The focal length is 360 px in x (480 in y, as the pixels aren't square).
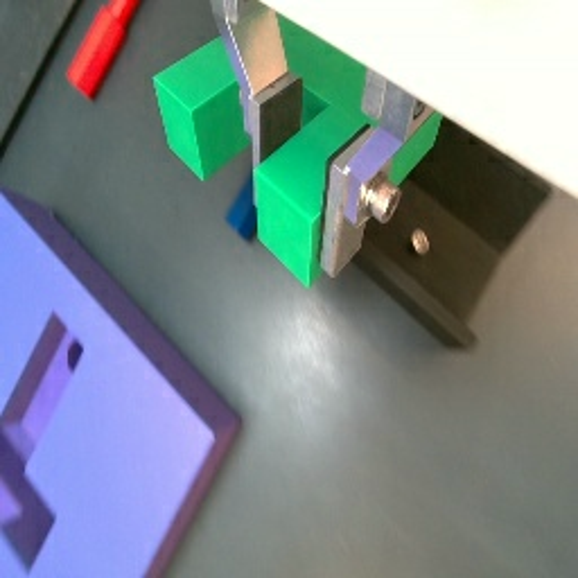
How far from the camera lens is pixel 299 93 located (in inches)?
5.78

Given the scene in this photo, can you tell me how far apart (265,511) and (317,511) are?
0.122 feet

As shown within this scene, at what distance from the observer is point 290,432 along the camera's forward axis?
0.254m

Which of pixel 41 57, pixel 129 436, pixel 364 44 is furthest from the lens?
pixel 41 57

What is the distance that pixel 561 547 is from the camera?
0.214m

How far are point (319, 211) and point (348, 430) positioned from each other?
0.151 m

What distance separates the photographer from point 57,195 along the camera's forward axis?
0.315m

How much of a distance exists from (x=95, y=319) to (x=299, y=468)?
15.8 cm

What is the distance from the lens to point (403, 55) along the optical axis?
71 mm

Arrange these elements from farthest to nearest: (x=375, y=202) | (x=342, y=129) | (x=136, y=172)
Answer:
1. (x=136, y=172)
2. (x=342, y=129)
3. (x=375, y=202)

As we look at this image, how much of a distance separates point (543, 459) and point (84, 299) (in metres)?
0.307

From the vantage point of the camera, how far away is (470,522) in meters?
0.225

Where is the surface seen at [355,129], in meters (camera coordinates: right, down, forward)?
(0.032, -0.053, 0.155)

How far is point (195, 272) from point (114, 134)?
0.409 ft

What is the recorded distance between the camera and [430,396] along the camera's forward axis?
0.237 meters

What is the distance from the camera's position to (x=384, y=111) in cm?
10.4

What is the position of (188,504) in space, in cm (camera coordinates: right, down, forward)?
(-6.1, 10.5, 23.1)

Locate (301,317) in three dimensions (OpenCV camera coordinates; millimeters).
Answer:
(14, 14, 260)

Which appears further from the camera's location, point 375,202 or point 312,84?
point 312,84

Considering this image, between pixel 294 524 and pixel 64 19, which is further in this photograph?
pixel 64 19

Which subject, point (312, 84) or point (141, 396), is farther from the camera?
point (141, 396)

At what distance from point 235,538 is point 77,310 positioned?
0.163 m

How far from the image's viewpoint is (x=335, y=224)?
0.415 feet
